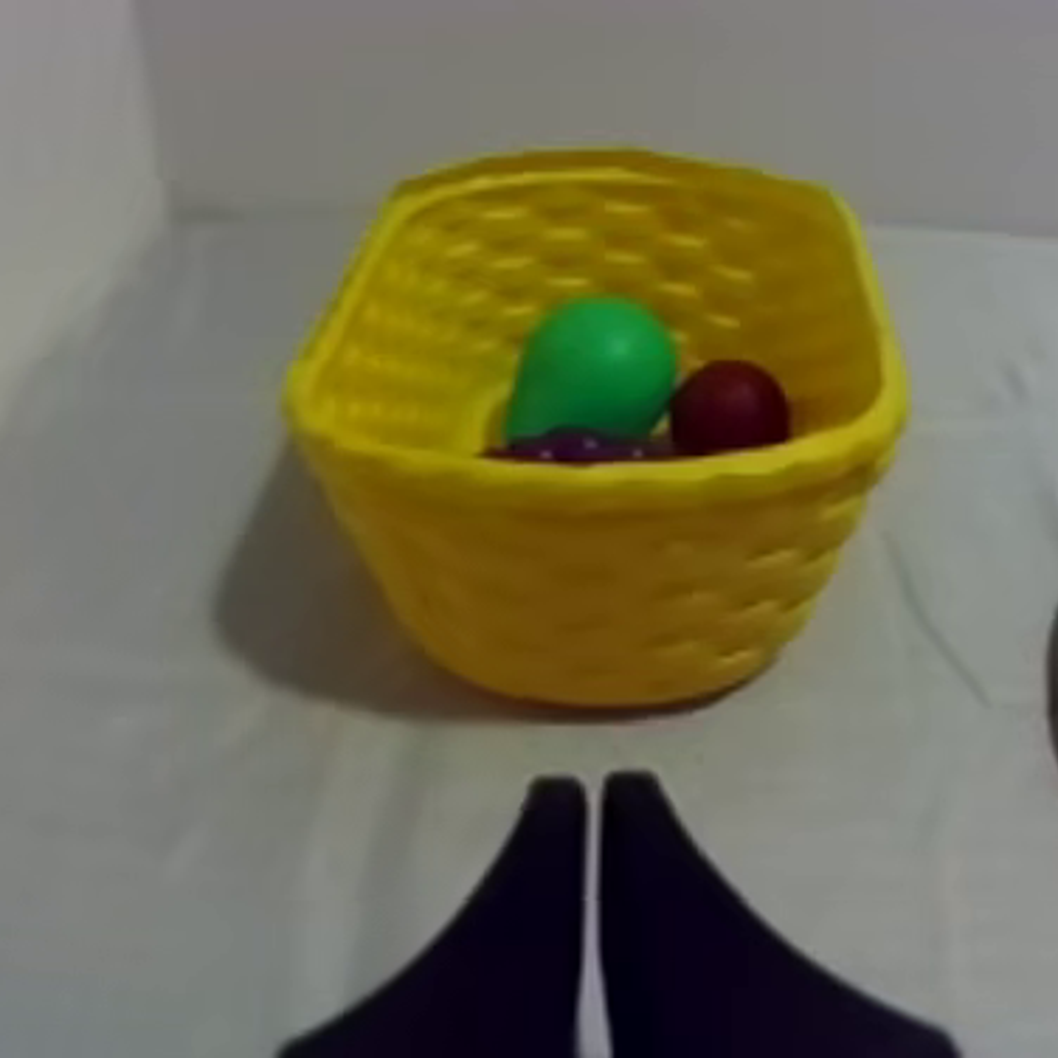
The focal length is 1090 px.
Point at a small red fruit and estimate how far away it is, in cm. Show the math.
Location: (730, 409)
Edges: (674, 413), (785, 397)
Apparent span = √((785 - 674)² + (413 - 397)²) = 112 px
Actual span ≈ 4.3 cm
Distance from the camera = focal length · actual span / apparent span = 1090 · 4.3 / 112 = 41.8 cm
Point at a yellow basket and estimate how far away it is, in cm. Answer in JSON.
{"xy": [597, 578], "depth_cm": 29.6}
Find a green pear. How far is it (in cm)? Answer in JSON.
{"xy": [597, 367], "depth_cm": 41.9}
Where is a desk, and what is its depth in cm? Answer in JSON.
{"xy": [43, 820], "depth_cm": 31.7}
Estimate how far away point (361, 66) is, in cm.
61.7
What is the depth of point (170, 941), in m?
0.284
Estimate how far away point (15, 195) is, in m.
0.502
